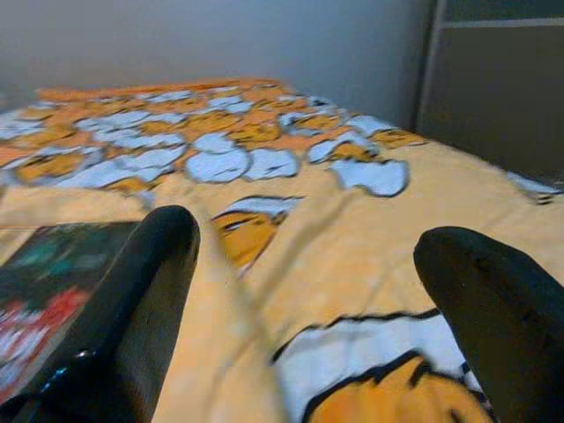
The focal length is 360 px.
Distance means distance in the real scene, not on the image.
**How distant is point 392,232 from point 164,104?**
Just about 0.813m.

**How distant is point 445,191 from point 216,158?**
Just about 0.356m.

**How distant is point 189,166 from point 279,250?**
Just about 0.294m.

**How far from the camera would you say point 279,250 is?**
It's 0.341m away.

